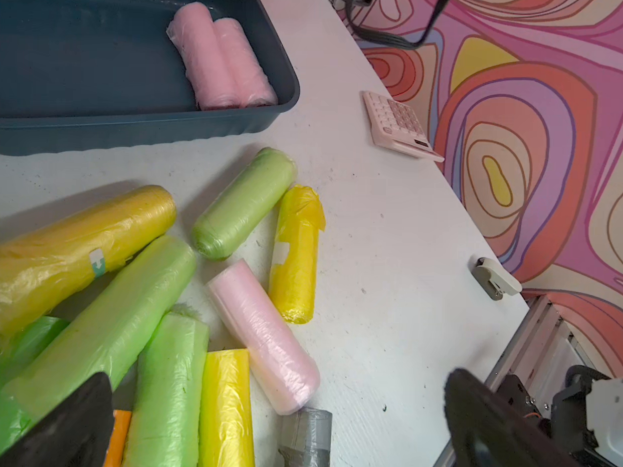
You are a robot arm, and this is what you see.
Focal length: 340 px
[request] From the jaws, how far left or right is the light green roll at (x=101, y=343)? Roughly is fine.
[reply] 12cm to the left
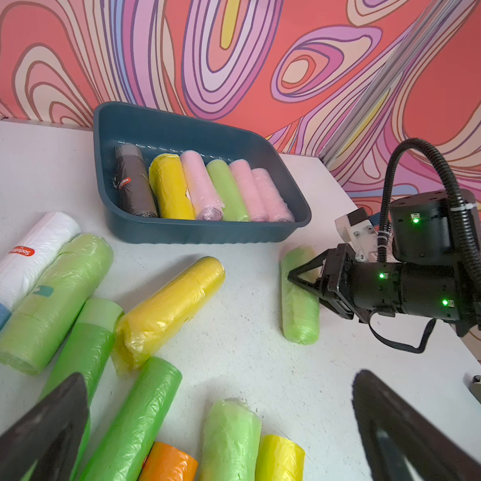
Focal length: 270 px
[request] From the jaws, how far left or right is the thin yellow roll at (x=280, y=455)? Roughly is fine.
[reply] 6cm to the right
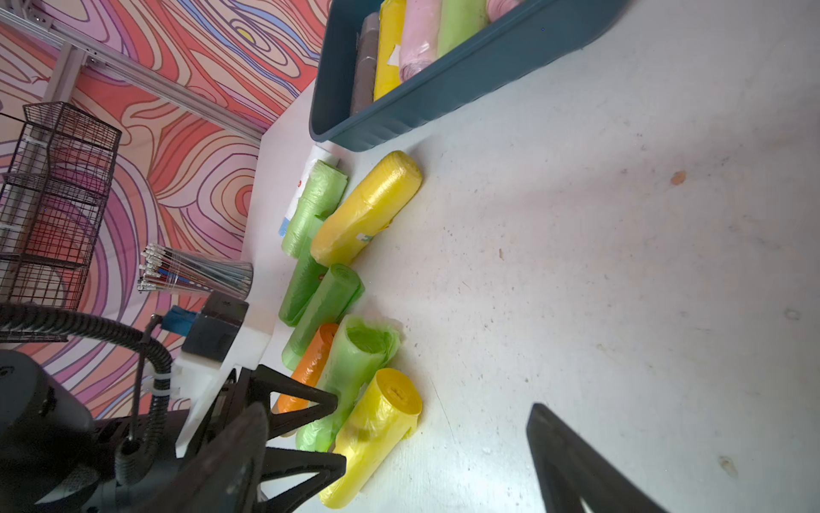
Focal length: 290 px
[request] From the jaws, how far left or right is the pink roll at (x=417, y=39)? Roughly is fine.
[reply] 2cm to the right
